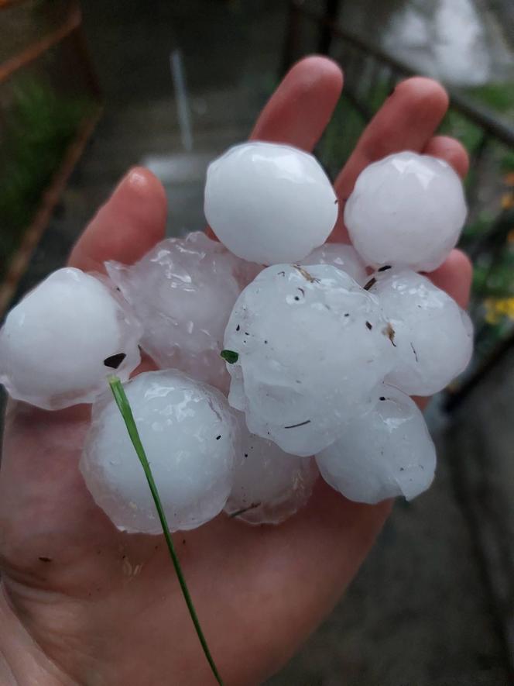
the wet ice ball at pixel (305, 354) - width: 4 cm
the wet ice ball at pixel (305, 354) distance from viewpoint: 18 cm
